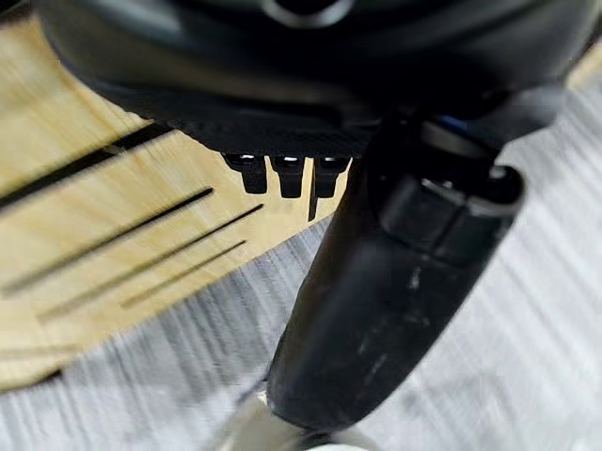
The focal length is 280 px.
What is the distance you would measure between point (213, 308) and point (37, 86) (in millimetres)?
524

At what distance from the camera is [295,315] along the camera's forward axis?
87mm

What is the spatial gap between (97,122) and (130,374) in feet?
1.881

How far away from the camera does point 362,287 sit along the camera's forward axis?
6.4 centimetres

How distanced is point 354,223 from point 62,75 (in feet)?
0.492

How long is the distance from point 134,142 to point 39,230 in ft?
0.329

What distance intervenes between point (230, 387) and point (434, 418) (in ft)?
1.303

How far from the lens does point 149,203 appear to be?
0.242 metres

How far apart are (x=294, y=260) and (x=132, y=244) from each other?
37.0 cm

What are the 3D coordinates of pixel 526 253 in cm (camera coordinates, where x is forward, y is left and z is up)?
(65.7, -48.2, -3.3)

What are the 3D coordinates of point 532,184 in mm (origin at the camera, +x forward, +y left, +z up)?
(705, -535, 133)

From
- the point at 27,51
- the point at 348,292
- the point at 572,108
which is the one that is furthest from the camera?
the point at 572,108

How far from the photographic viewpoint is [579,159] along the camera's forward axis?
731 mm

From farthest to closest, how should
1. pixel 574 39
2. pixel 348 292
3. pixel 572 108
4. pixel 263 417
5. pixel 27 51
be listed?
pixel 572 108 > pixel 263 417 > pixel 27 51 > pixel 348 292 > pixel 574 39

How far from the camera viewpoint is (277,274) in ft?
2.020

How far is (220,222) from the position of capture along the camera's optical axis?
354mm

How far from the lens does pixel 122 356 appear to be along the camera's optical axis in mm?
565

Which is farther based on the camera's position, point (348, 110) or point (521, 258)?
point (521, 258)

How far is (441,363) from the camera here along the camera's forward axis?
0.583 m

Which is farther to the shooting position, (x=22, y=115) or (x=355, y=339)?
(x=22, y=115)

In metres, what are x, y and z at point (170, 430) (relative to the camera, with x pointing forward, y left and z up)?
(0.535, 0.271, -0.359)

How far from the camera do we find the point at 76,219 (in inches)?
8.30

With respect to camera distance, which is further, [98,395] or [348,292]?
[98,395]
